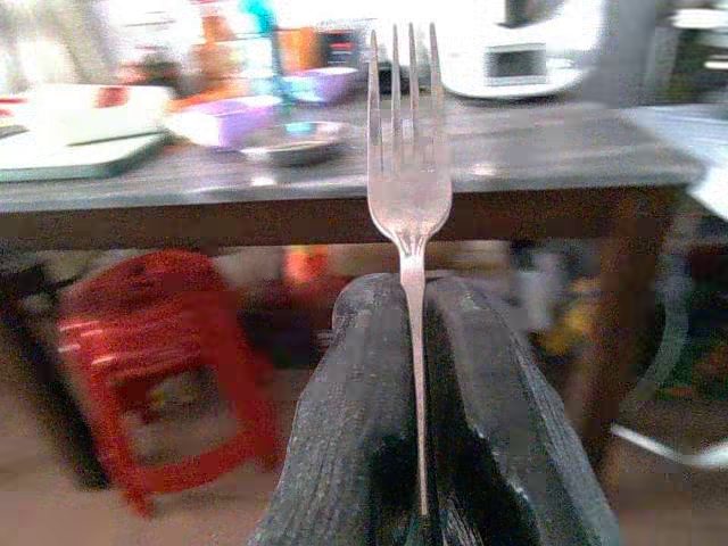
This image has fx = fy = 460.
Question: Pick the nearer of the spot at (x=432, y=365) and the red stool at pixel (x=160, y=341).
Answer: the spot at (x=432, y=365)

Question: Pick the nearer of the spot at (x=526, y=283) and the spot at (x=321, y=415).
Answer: the spot at (x=321, y=415)

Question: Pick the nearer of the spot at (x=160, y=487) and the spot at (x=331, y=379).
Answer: the spot at (x=331, y=379)

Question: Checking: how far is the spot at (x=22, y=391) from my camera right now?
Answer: 89.5 cm

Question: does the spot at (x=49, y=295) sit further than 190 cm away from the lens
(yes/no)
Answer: no

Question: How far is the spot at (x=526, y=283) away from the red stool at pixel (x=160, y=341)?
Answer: 81.4 cm

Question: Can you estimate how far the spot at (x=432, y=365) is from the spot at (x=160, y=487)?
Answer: 110.0 cm

